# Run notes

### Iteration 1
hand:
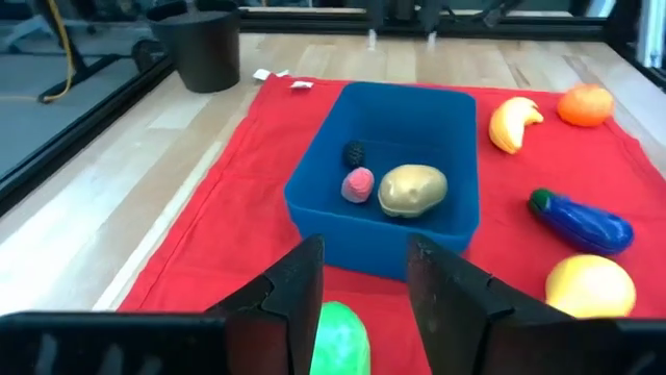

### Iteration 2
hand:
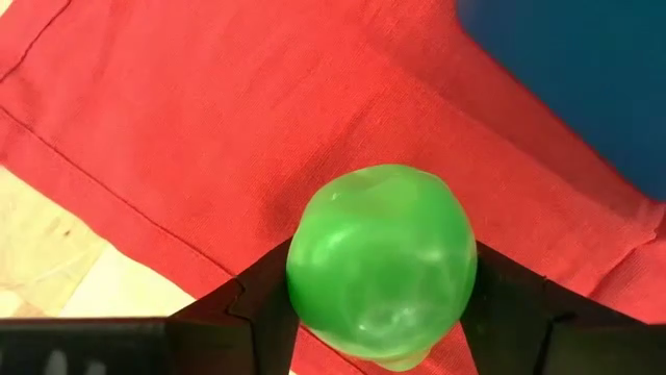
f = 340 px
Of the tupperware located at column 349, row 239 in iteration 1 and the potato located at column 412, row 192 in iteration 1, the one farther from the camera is the potato.
